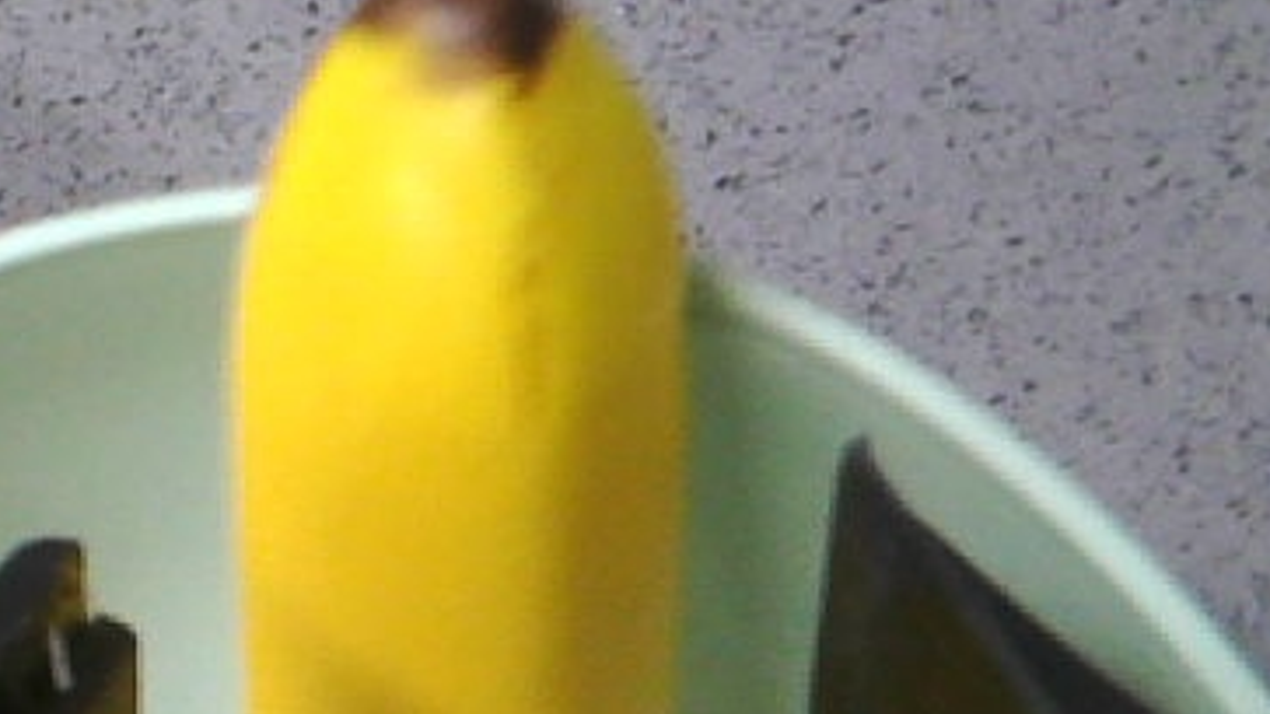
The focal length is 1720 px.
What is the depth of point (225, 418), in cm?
20.1
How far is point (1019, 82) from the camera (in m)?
0.28
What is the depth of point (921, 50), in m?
0.28
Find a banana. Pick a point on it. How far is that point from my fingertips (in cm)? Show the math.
Where the fingertips would meet: at (474, 653), depth ≈ 11.7 cm
Banana: at (460, 421), depth ≈ 13.3 cm
Forward = object depth − fingertip depth = 13.3 − 11.7 = 1.6 cm
Right of the fingertips ≈ -0.1 cm
Down from the fingertips ≈ -1.3 cm
Straight-line distance = √(forward² + right² + down²) = √(1.6² + (-0.1)² + (-1.3)²) = 2.1 cm
